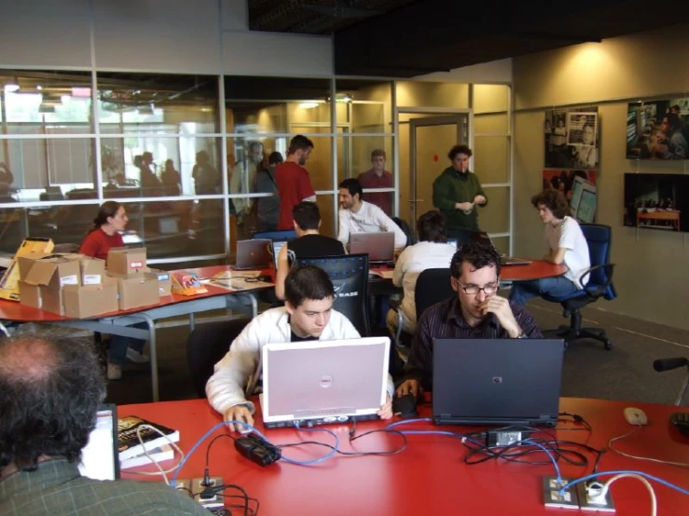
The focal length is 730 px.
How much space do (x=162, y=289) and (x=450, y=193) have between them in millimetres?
3718

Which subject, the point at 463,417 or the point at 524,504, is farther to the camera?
the point at 463,417

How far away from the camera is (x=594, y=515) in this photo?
5.82ft

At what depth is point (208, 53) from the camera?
22.9 ft

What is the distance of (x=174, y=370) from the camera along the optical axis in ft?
18.4

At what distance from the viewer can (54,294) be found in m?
4.32

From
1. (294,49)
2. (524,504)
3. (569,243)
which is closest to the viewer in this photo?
(524,504)

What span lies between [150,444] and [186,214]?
522cm

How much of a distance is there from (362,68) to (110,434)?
20.0ft

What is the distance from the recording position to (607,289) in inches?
237

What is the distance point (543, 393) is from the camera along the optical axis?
221 centimetres

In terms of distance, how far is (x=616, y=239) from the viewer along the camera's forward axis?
7.33m

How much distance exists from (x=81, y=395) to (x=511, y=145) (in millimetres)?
8039

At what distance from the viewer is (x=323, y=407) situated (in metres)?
2.29

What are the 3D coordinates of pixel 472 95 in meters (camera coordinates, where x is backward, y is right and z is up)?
(-8.59, 1.50, 1.91)

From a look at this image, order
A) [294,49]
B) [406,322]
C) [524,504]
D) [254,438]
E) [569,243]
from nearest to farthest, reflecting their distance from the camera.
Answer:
[524,504], [254,438], [406,322], [569,243], [294,49]

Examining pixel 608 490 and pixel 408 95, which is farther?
pixel 408 95

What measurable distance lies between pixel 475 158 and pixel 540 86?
1145mm

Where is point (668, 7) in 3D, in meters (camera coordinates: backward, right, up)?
(-4.70, 2.09, 1.61)

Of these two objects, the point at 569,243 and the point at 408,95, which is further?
the point at 408,95

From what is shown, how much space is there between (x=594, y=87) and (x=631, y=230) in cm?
154

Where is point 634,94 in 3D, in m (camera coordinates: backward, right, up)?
(-7.00, 2.78, 1.57)

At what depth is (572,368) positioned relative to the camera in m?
5.55
